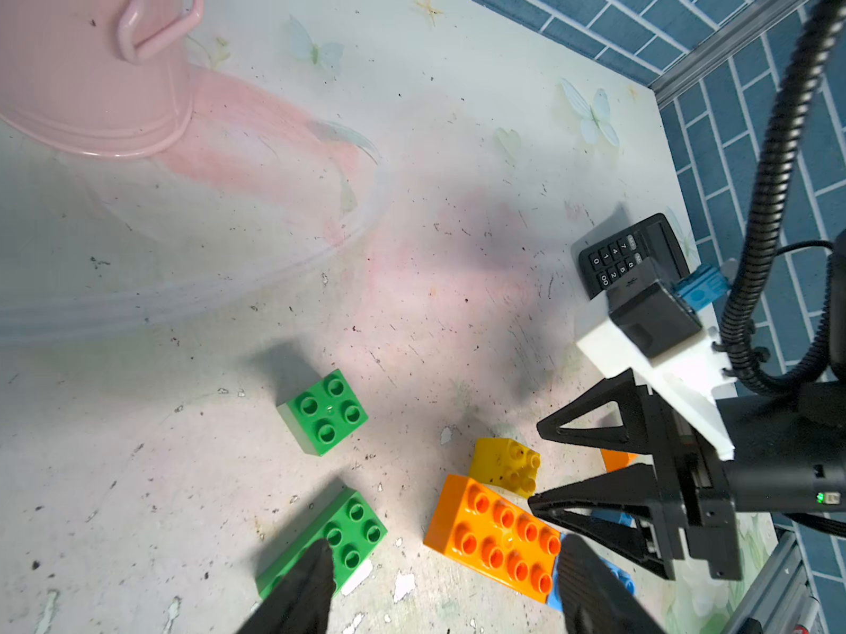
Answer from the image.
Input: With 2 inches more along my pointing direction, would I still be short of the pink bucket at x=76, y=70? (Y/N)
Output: Y.
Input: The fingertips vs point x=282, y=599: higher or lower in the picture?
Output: Higher.
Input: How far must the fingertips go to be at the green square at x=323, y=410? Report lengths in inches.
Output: About 4.5 inches.
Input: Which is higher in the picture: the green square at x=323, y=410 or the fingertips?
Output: The green square at x=323, y=410.
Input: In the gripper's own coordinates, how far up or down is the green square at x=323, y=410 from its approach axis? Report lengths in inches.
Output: 1.1 inches down.
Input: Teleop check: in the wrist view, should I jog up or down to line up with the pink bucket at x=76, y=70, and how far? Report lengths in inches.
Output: 4.5 inches up.
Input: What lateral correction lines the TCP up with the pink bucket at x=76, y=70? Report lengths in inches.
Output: 6.0 inches to the left.
